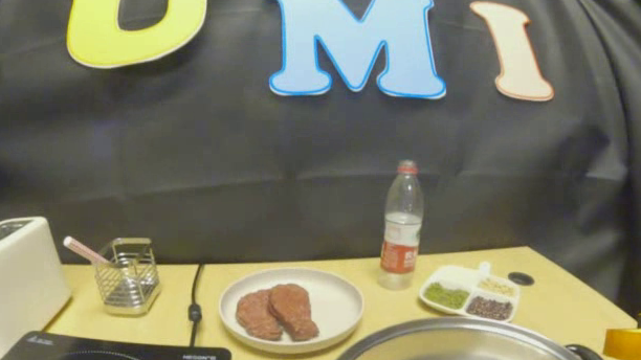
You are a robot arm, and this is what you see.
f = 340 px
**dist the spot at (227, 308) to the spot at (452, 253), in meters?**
0.514 m

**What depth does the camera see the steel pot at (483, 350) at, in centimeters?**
30.9 cm

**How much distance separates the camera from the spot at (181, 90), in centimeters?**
58.8 cm

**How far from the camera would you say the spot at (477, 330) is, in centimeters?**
32.2 cm

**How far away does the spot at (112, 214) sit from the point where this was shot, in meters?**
0.588 m

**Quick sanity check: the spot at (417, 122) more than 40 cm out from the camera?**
Yep

